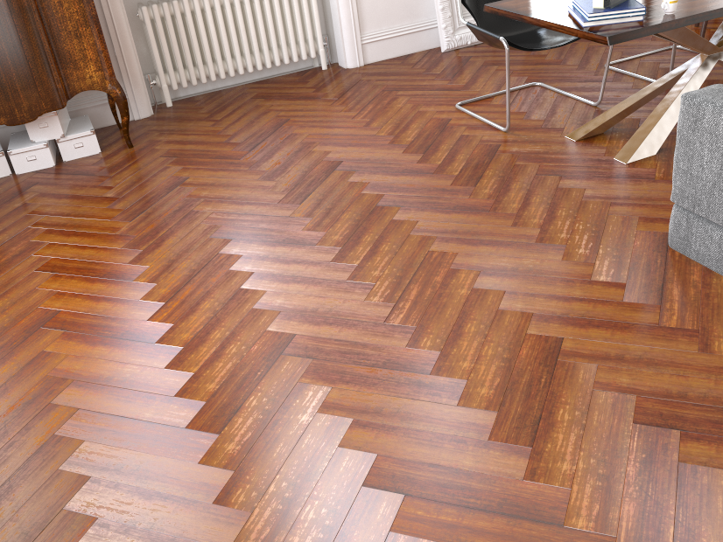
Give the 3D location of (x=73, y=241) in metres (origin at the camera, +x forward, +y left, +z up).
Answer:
(3.96, 1.46, 0.15)

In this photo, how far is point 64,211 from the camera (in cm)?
431

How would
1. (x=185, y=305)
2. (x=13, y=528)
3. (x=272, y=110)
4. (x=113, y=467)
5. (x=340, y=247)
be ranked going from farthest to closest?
(x=272, y=110) > (x=340, y=247) > (x=185, y=305) > (x=113, y=467) > (x=13, y=528)

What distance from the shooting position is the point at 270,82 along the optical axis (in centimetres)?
605

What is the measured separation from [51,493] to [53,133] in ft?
10.3

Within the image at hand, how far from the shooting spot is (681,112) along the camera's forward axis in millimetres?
2891

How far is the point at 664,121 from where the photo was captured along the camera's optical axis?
402 cm

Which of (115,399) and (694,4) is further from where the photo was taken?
(694,4)

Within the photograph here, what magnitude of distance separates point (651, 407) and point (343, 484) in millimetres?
972

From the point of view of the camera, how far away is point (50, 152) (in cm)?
494

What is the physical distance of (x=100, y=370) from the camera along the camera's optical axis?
9.60ft

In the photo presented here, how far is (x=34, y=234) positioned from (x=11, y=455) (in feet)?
5.94

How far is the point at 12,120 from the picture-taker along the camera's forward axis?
469cm

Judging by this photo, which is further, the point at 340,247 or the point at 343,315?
the point at 340,247

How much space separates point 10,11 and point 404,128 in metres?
2.36

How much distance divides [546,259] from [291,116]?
260cm

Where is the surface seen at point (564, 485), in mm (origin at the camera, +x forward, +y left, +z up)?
(2141, -564, -598)

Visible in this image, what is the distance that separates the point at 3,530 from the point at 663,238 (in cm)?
266

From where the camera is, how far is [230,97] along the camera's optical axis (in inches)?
230

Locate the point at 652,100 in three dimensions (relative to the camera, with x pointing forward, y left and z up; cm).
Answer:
(467, -176, 104)

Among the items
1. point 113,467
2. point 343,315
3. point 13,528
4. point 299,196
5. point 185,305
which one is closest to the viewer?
point 13,528

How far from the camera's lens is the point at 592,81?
5.12 m
